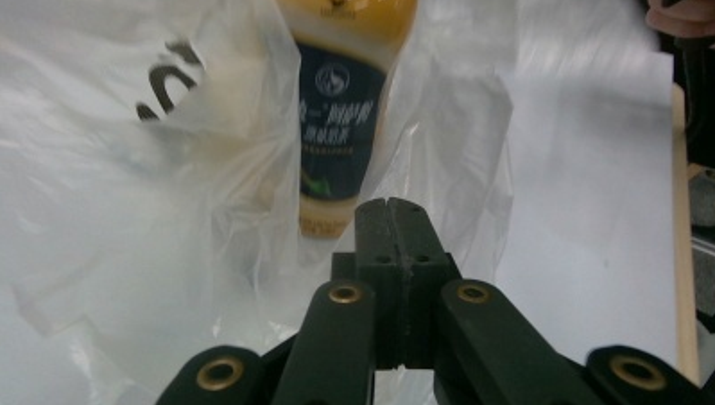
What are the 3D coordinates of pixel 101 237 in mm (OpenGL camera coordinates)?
(-137, -19, -204)

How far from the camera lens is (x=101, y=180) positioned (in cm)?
22.4

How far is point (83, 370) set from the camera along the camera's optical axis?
16.0cm

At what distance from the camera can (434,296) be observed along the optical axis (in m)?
0.080

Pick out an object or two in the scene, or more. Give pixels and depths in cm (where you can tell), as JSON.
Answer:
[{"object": "bottle", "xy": [346, 106], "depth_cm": 15.4}, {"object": "bag film", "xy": [149, 214]}]

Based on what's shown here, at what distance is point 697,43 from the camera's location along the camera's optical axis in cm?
26.1

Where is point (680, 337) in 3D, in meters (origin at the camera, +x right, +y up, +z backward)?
(0.163, -0.068, -0.198)

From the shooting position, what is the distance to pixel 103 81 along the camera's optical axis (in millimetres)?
265

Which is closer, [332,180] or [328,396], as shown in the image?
[328,396]

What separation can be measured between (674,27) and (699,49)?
0.026 metres

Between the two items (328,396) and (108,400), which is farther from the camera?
(108,400)

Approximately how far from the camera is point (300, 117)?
16.4 cm

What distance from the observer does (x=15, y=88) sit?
0.843 feet

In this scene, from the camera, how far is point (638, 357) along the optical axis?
60mm

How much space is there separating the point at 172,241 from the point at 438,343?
171 mm

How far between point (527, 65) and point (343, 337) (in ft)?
1.276

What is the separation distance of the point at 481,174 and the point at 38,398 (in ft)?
0.836
